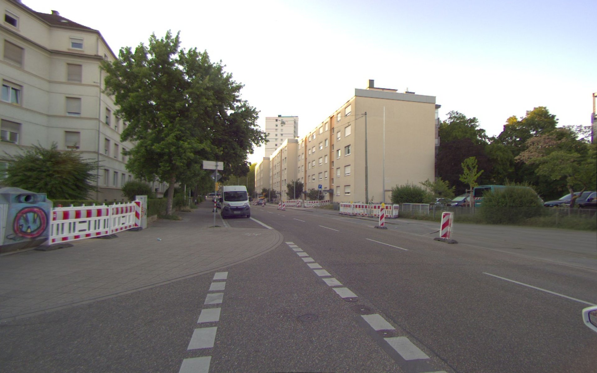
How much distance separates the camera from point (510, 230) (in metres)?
12.0

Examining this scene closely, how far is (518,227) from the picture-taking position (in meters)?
11.7

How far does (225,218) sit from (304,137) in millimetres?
50946

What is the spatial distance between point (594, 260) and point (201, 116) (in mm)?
18609

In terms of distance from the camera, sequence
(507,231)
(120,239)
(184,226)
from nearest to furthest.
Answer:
(120,239) → (507,231) → (184,226)

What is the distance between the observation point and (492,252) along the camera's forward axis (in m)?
10.0

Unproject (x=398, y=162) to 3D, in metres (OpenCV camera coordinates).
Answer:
(13.73, -3.57, 43.06)

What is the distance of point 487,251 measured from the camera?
9.98 m

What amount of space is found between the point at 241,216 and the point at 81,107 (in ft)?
62.6

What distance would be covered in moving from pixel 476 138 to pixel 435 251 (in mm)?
44614

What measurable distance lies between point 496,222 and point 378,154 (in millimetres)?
30584

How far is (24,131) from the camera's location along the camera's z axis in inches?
1007

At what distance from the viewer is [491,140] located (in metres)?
51.9

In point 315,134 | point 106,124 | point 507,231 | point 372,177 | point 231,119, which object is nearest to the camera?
point 507,231

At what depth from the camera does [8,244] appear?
25.3 ft

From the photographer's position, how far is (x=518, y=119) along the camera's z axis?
50384 millimetres

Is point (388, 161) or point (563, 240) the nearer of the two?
point (563, 240)

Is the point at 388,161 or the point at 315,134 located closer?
the point at 388,161

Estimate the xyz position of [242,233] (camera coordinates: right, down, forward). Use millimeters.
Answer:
(-2367, 1729, 12373)

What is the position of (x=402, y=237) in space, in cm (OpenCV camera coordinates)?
(433, 200, 1308)

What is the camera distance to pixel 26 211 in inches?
314

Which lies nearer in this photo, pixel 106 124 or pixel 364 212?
pixel 364 212

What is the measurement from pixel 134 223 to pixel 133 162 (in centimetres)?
612
